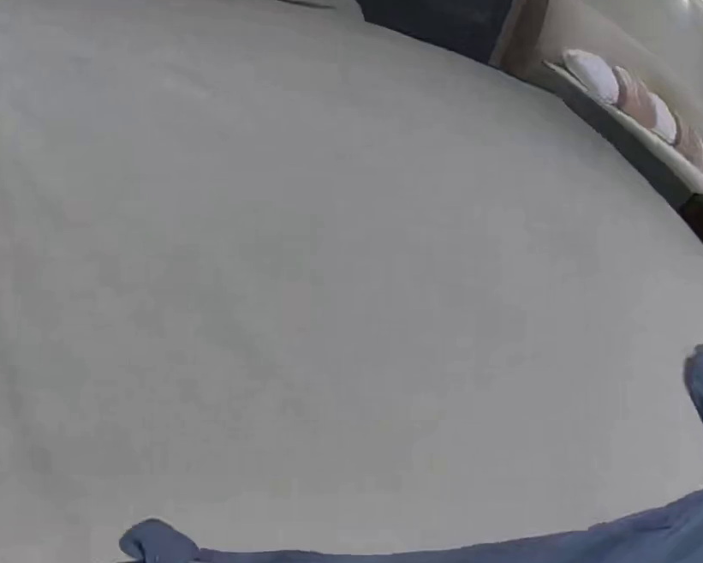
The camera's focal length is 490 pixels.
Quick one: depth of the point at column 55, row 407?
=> 15.3 centimeters.
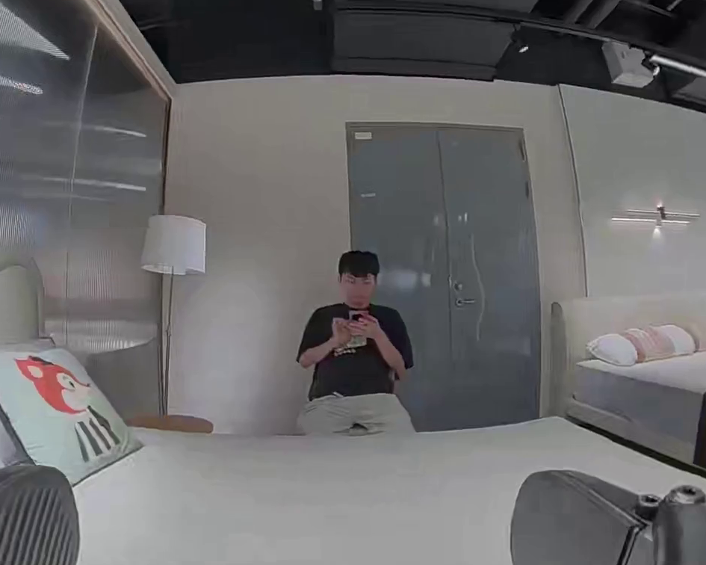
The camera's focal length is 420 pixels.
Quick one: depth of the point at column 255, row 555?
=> 62.0 centimeters.
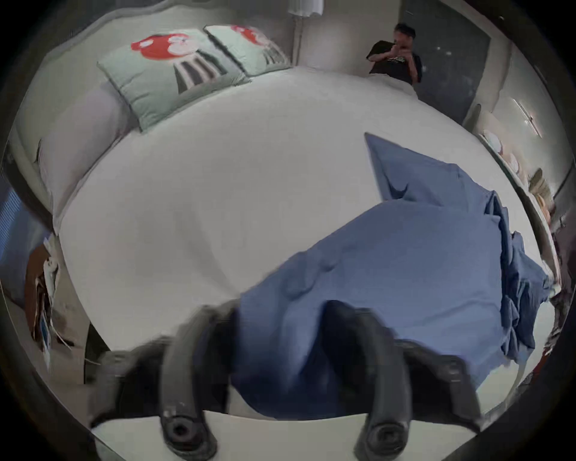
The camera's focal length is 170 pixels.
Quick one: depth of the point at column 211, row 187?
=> 17.1 centimeters.
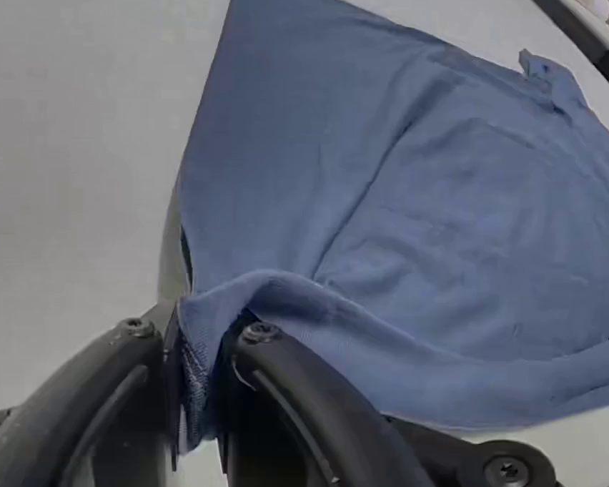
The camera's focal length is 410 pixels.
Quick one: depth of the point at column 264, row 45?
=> 32.0 centimeters.
